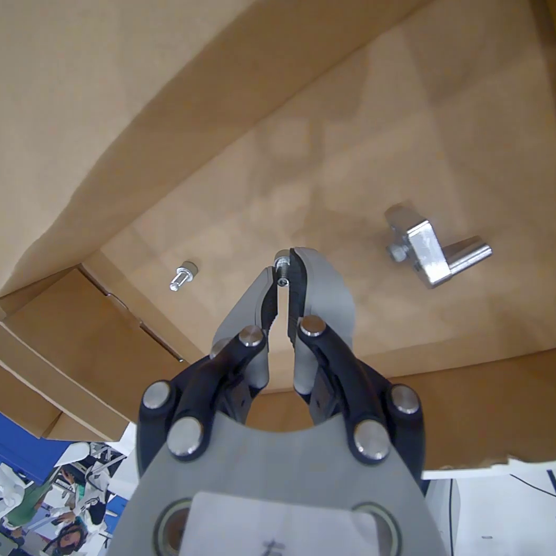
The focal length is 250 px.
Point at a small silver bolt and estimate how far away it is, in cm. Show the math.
Position in the image: (186, 271)
Endpoints: (170, 289), (194, 264)
Apparent size = sqrt((194 - 170)^2 + (289 - 264)^2) = 35 px
Physical size ≈ 2.3 cm
Depth = focal length * physical size / apparent size = 250 * 2.3 / 35 = 16.4 cm
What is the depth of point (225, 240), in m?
0.16
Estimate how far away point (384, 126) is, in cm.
10.7
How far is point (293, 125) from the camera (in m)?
0.11
